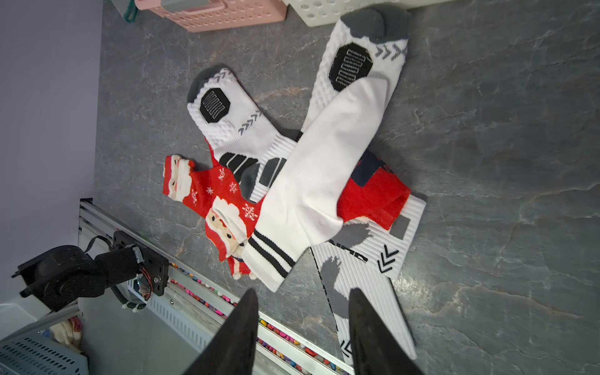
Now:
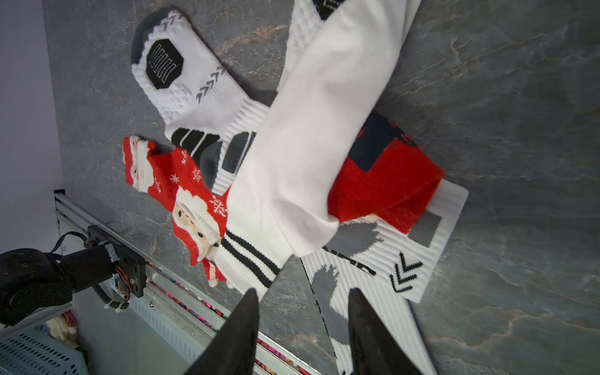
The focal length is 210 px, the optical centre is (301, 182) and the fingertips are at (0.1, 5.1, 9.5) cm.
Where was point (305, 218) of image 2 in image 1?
[320, 218]
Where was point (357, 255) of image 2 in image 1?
[354, 246]
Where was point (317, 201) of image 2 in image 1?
[330, 206]
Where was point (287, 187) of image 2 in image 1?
[308, 197]
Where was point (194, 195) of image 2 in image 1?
[230, 203]
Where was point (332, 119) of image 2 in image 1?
[340, 154]
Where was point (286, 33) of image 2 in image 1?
[309, 94]
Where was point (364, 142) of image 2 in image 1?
[360, 169]
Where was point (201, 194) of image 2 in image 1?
[236, 202]
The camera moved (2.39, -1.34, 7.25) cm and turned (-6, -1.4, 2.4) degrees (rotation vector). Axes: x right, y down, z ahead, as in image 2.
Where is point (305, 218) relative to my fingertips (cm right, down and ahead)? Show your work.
Match in image 1: (320, 218)
Lens distortion: small
Without the rotation = (320, 218) rotated by (6, 1.4, -2.4) degrees = (326, 195)
Shift in y = 195 - 218 = -23 px
Pixels from centre = 195 - 182 = 13 px
Depth = (focal length * move down - pixels from centre * move ahead) / shift = (210 * (-1.34) - 13 * 7.25) / (-23) = (-281.4 - 94.25) / (-23) = -375.65 / (-23) = 16.3 cm
Right of the camera: about 0.4 cm
Down from the camera: about 2.6 cm
Offset = (right, down, depth) - fingertips = (0.4, 2.6, 16.3) - (0.1, 5.1, 9.5) = (0.3, -2.5, 6.8) cm
Would the fingertips close on that exact spot? no
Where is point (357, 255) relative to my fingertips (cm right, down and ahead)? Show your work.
Match in image 1: (354, 246)
Lens distortion: small
Without the rotation = (354, 246) rotated by (6, 1.4, -2.4) degrees = (360, 221)
Shift in y = 221 - 255 = -34 px
Pixels from centre = 221 - 182 = 39 px
Depth = (focal length * move down - pixels from centre * move ahead) / shift = (210 * (-1.34) - 39 * 7.25) / (-34) = (-281.4 - 282.75) / (-34) = -564.15 / (-34) = 16.6 cm
Right of the camera: about 4.4 cm
Down from the camera: about 5.4 cm
Offset = (right, down, depth) - fingertips = (4.4, 5.4, 16.6) - (0.1, 5.1, 9.5) = (4.3, 0.3, 7.1) cm
Would the fingertips close on that exact spot? no
